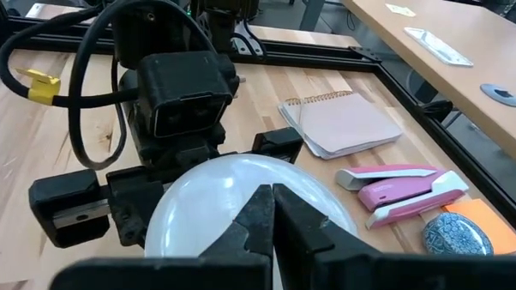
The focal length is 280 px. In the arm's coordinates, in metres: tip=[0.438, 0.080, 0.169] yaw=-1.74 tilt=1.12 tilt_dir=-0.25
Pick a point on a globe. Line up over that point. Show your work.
Globe: at (200, 202)
Where the gripper would land: below the picture
Gap right in the picture ≈ -0.028 m
Gap up in the picture ≈ 0.006 m
Picture right, in the arm's axes = (cos(yaw), sin(yaw)) = (cos(-1.74), sin(-1.74)) = (-0.168, -0.986)
Picture up, in the arm's axes = (-sin(yaw), cos(yaw)) = (0.986, -0.168)
Move = gap right * picture right + gap up * picture up = -0.028 * (-0.168, -0.986) + 0.006 * (0.986, -0.168) = (0.011, 0.027) m
New position = tip + move = (0.438, 0.080) + (0.011, 0.027) = (0.449, 0.107) m
Length of the move = sqrt(0.011^2 + 0.027^2) = 0.029 m
Lined up to begin with (within 0.02 m)? 0.029 >= 0.02, so no
